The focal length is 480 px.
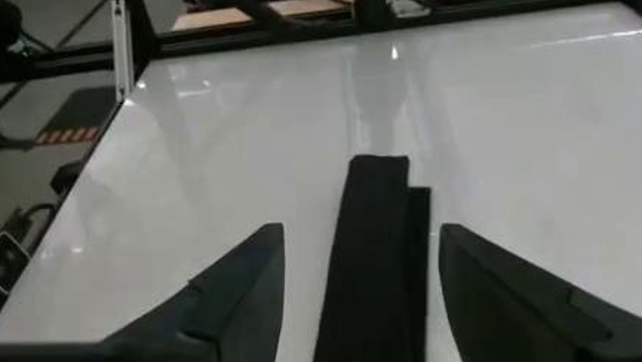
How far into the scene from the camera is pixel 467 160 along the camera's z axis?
1.638 feet

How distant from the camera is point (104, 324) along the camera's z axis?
1.331 ft

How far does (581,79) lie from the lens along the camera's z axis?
0.58 meters

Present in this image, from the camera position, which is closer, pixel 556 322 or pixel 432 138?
pixel 556 322

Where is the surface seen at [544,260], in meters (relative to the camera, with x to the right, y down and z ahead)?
(0.182, 0.064, 0.397)

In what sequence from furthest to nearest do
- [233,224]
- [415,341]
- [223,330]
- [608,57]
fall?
[608,57] > [233,224] > [415,341] > [223,330]

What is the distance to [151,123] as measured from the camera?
634mm

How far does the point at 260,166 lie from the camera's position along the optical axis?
1.770 ft

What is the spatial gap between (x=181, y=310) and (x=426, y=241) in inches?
14.53

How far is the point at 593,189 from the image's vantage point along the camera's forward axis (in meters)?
0.45

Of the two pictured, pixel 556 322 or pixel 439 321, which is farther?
pixel 439 321

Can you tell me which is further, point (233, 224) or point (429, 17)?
point (429, 17)

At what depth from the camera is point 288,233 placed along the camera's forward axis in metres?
0.46

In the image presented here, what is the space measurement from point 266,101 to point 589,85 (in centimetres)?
39.6

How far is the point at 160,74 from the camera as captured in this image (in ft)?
2.42

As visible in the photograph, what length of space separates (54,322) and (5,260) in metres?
0.08

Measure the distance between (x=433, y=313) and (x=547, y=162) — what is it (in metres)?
0.22

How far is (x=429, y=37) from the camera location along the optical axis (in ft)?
2.35

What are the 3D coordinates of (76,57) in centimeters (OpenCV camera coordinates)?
(-40.1, -20.3, 77.8)

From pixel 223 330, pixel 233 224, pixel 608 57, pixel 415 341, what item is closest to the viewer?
pixel 223 330

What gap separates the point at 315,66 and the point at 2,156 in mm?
1839

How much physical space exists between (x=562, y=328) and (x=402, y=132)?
0.49 m

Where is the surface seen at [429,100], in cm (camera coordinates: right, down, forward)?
(13.2, -9.9, 59.0)
